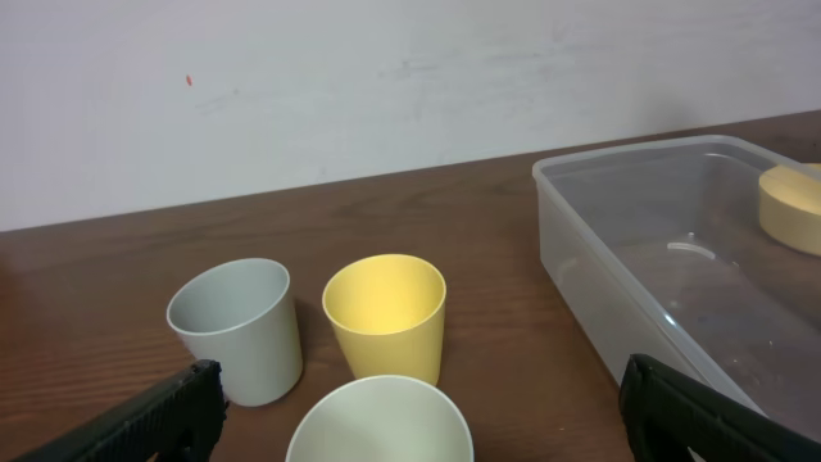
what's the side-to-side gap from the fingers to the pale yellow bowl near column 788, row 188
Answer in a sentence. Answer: The lateral move that lines the hand up with the pale yellow bowl near column 788, row 188 is 10.7 inches to the right.
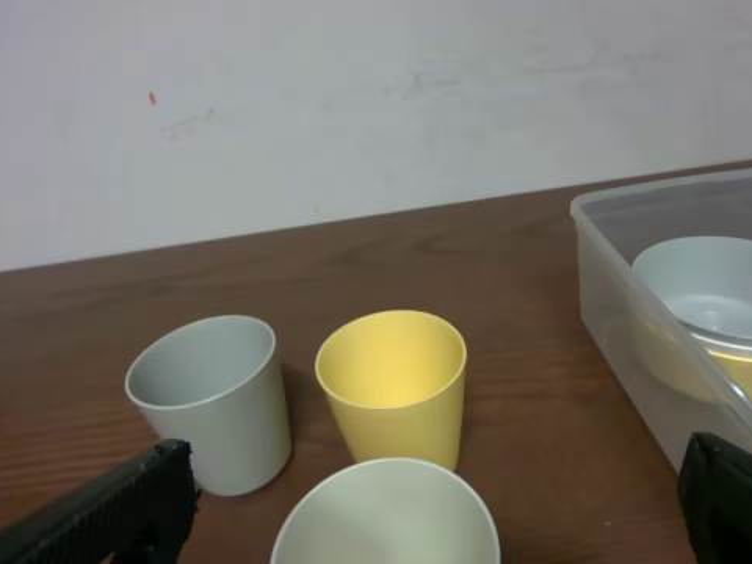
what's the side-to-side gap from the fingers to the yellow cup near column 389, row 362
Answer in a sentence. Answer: The lateral move that lines the hand up with the yellow cup near column 389, row 362 is 0.9 inches to the left.
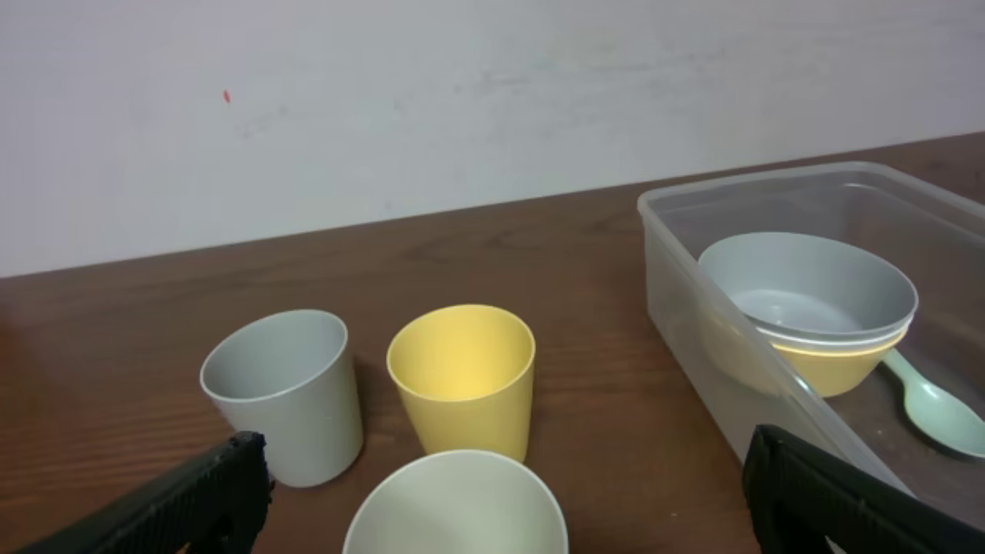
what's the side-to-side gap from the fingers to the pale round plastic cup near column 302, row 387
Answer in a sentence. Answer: The lateral move that lines the hand up with the pale round plastic cup near column 302, row 387 is 3.8 inches to the left.
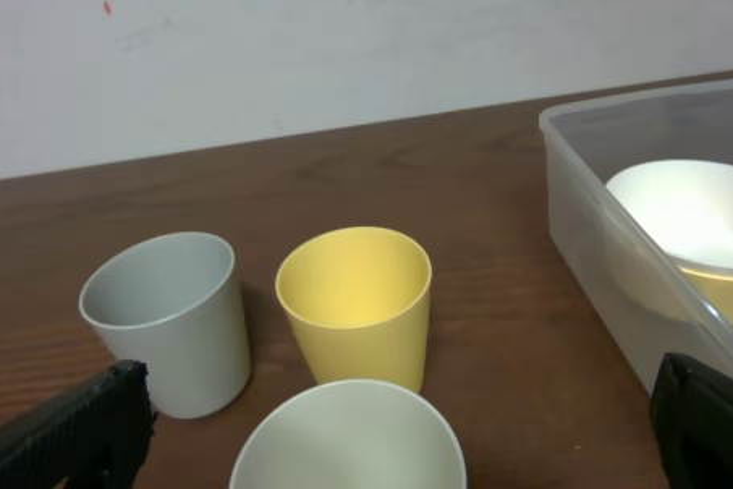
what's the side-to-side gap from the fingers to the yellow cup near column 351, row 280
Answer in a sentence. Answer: The lateral move that lines the hand up with the yellow cup near column 351, row 280 is 0.9 inches to the left.
